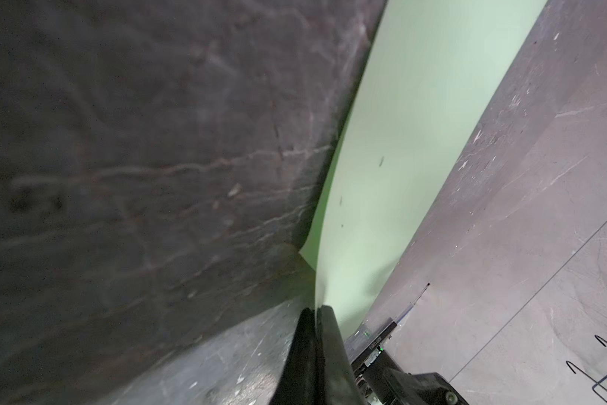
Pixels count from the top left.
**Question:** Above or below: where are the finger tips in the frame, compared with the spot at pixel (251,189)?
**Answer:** below

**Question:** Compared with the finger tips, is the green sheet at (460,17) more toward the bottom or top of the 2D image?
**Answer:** top

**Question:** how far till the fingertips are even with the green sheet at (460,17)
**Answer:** 2.0 centimetres

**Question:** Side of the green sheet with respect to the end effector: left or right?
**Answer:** right

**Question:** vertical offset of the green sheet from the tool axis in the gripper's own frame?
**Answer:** up by 9.4 centimetres

